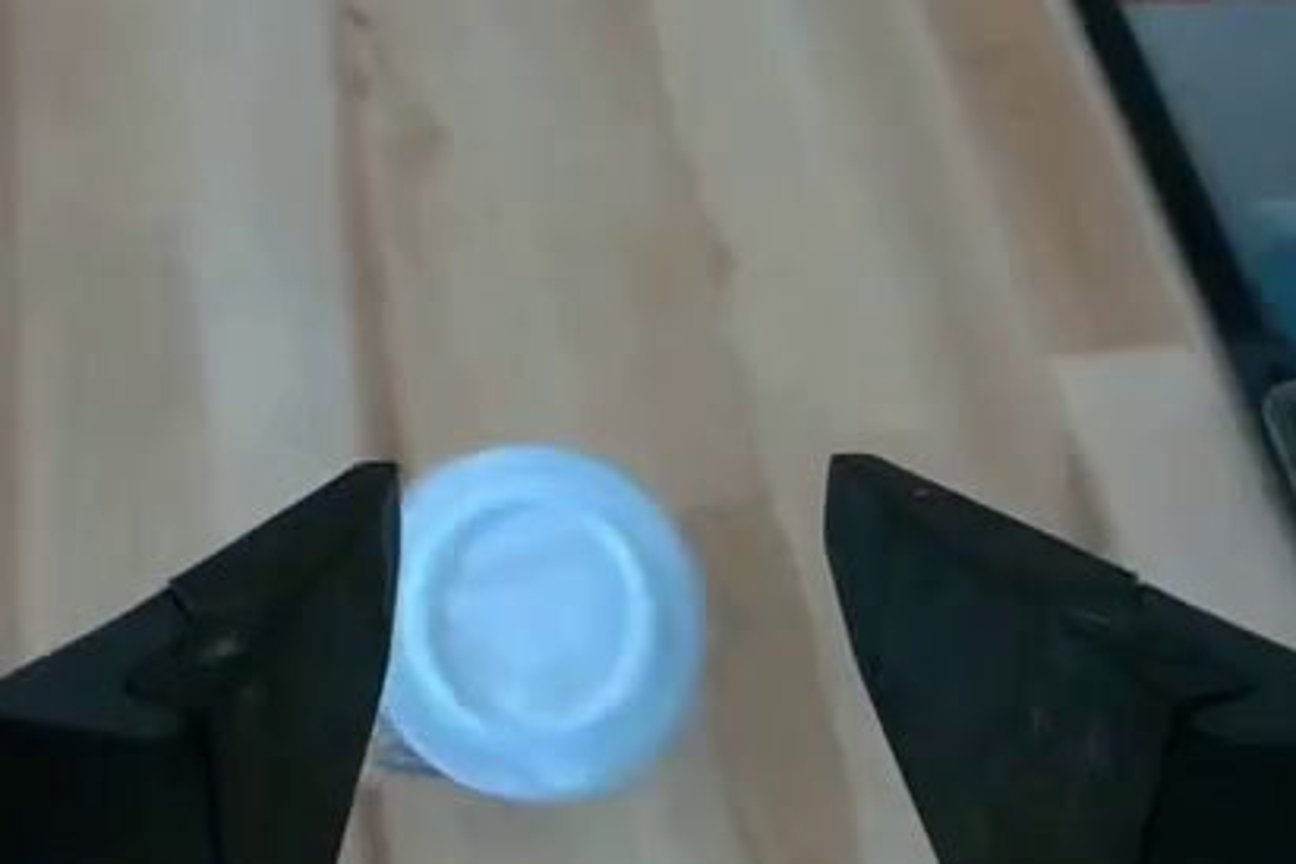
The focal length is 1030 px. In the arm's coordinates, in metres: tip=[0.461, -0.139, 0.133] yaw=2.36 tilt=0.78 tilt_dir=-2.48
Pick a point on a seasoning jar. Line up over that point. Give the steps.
Seasoning jar: at (521, 616)
Where the gripper would land: (566, 553)
Gap right in the picture: about -0.006 m
Gap up in the picture: about -0.008 m
Picture right, in the arm's axes = (cos(yaw), sin(yaw)) = (cos(2.36), sin(2.36)) = (-0.710, 0.704)
Picture up, in the arm's axes = (-sin(yaw), cos(yaw)) = (-0.704, -0.710)
Move = gap right * picture right + gap up * picture up = -0.006 * (-0.710, 0.704) + (-0.008) * (-0.704, -0.710) = (0.010, 0.001) m
New position = tip + move = (0.461, -0.139) + (0.010, 0.001) = (0.471, -0.138) m
Length of the move = sqrt(0.010^2 + 0.001^2) = 0.010 m
Lined up before moving (within 0.02 m)? 0.010 < 0.02, so yes
